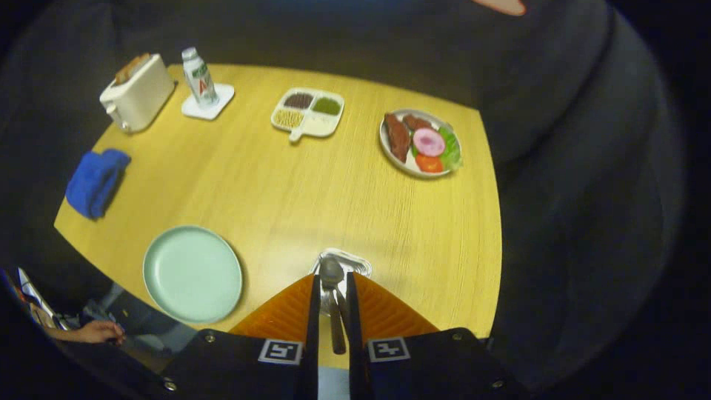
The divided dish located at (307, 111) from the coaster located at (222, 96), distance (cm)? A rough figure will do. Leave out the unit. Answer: 25
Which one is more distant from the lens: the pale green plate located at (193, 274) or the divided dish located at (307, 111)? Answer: divided dish
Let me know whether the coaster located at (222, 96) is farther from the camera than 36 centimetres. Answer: yep
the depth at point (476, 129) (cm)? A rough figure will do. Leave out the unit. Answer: 58
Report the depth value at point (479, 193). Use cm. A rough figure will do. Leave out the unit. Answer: 49
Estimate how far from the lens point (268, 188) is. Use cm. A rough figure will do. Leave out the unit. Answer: 44
